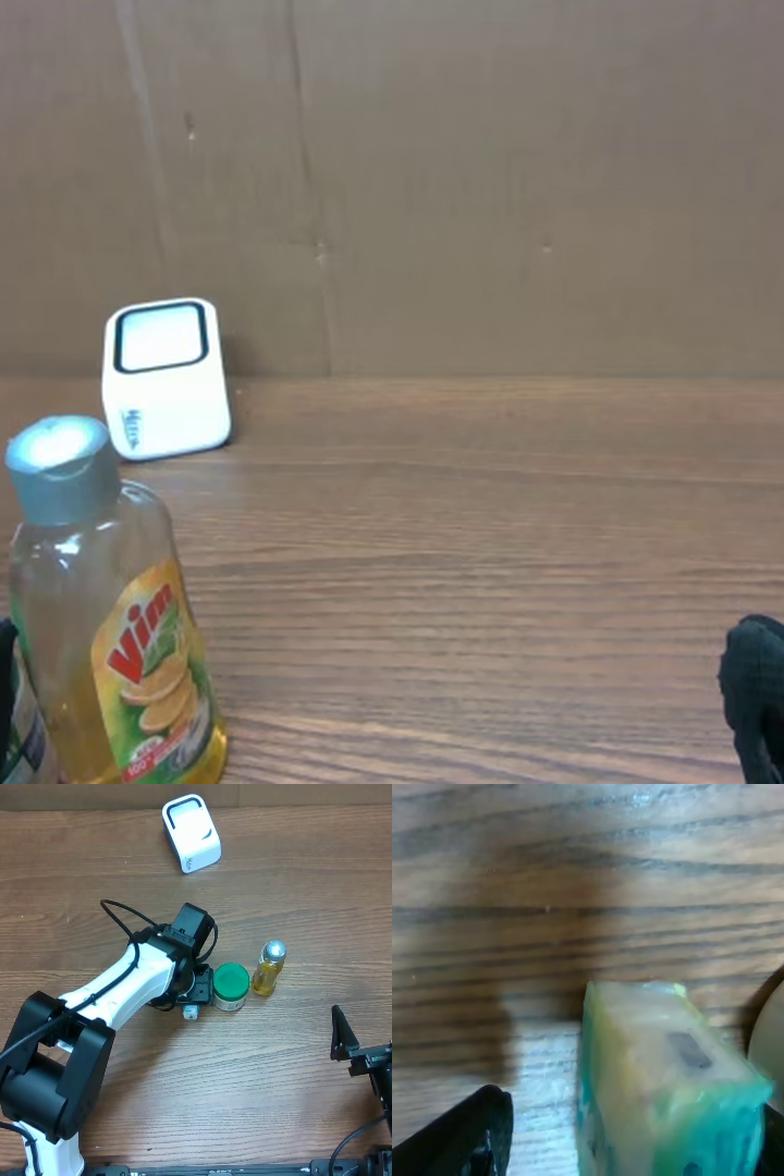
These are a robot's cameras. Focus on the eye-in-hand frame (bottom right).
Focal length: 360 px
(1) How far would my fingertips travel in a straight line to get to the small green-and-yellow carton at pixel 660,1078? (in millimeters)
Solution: Around 39 millimeters
